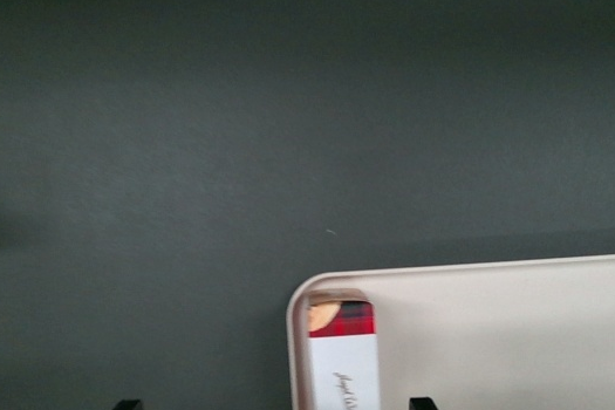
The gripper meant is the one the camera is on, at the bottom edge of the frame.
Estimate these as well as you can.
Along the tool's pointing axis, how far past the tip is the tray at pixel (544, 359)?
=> 6.2 inches.
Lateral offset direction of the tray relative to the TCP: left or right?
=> Right.
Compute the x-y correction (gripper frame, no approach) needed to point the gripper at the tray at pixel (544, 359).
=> Right by 7.3 inches, then down by 2.0 inches.
